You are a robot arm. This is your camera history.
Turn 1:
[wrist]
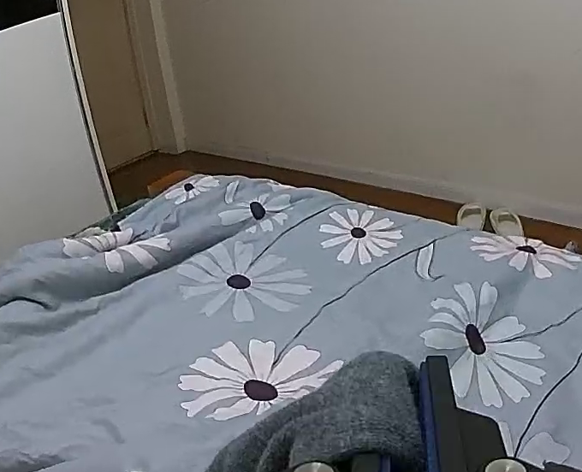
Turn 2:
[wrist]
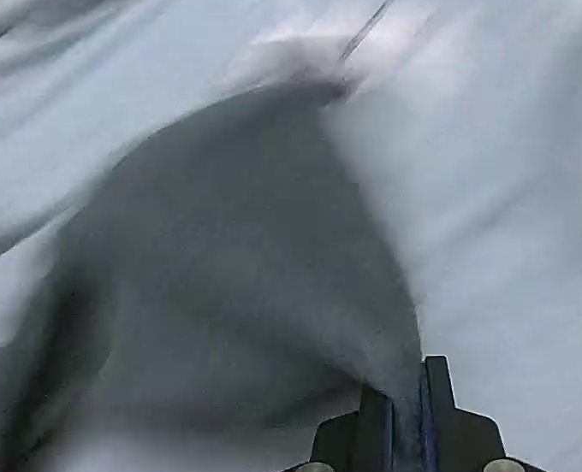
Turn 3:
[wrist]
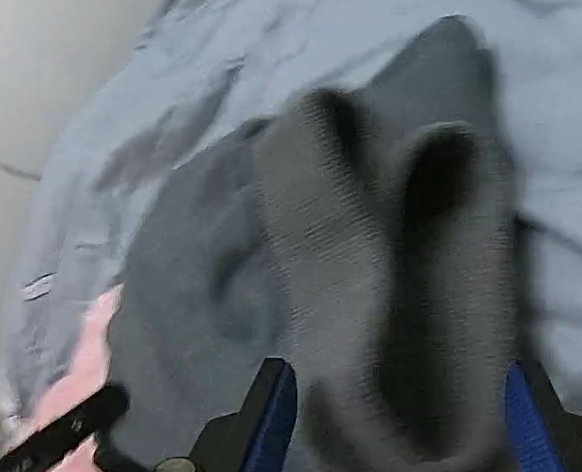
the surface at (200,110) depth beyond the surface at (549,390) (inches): 20.2
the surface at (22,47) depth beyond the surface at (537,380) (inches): 46.0
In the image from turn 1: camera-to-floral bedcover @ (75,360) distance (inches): 30.5
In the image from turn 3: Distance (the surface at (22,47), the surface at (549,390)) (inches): 60.4
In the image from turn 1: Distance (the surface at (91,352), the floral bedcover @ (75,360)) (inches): 1.2
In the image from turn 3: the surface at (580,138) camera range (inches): 5.9
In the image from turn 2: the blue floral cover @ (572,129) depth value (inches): 13.5
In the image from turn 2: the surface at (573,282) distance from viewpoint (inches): 9.6
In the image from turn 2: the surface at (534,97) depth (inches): 12.7
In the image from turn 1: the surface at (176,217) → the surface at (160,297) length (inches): 9.5
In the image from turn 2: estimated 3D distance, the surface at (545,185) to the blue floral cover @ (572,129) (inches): 4.0
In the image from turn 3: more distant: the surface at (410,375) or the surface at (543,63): surface at (543,63)
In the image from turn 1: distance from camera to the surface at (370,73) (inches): 82.3
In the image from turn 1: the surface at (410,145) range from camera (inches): 82.8
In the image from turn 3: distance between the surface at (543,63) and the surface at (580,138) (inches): 1.8
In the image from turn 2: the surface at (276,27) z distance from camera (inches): 20.9
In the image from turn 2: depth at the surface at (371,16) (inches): 19.5
